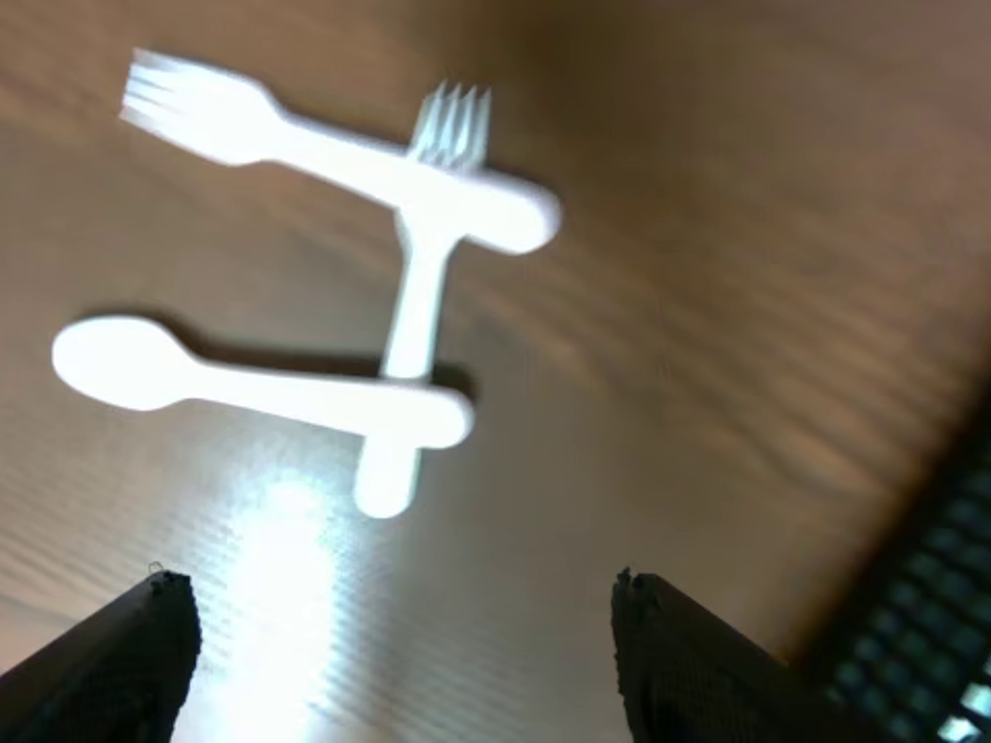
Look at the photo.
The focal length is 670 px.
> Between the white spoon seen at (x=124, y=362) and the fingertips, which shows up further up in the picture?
The white spoon seen at (x=124, y=362).
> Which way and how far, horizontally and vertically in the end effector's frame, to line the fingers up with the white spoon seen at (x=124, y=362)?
10.3 cm left, then 3.7 cm down.
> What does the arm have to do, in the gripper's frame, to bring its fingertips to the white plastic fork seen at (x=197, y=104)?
7.2 cm left, then 5.3 cm up, then 19.0 cm forward.
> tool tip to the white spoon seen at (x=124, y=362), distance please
About 19.4 cm.
